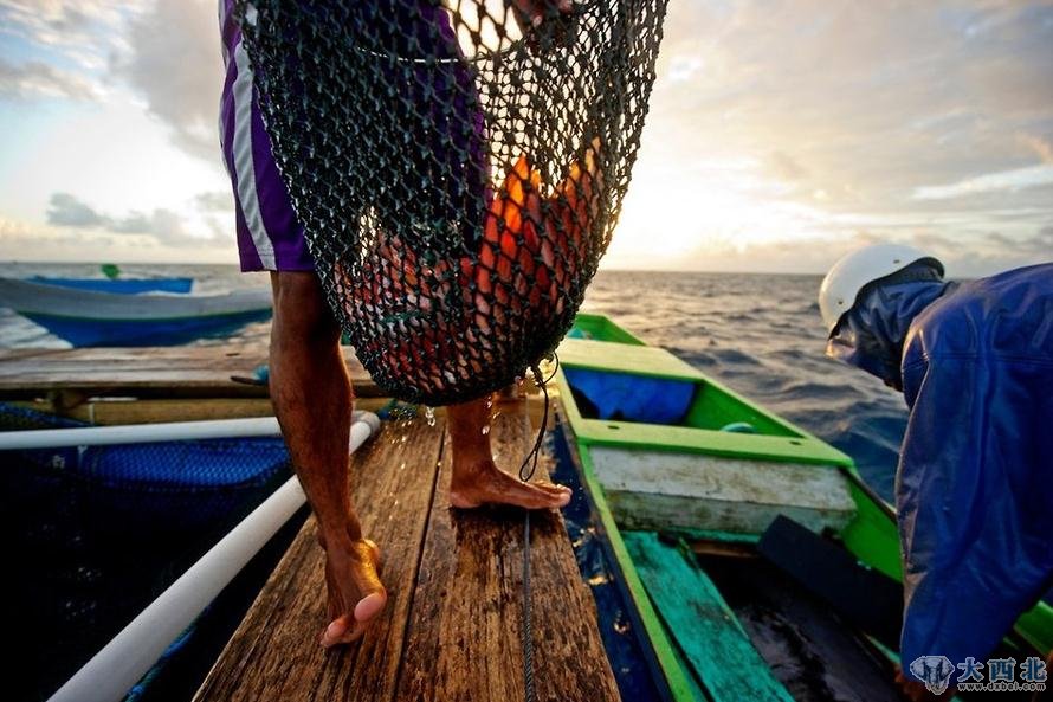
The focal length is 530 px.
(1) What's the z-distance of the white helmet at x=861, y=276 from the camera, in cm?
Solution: Close to 114.4 cm.
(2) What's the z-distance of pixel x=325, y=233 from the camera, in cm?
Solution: Close to 59.2 cm.
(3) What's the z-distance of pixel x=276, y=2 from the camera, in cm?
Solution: Close to 51.9 cm.
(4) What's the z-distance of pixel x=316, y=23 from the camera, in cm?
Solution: Close to 52.1 cm.
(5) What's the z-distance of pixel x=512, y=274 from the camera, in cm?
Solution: Close to 56.1 cm.
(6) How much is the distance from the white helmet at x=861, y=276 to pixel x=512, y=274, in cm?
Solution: The distance is about 94.1 cm.
